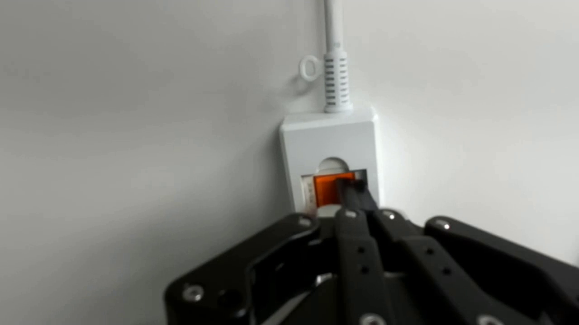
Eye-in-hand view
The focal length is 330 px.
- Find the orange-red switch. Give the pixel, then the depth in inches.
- (325,190), 6.9 inches
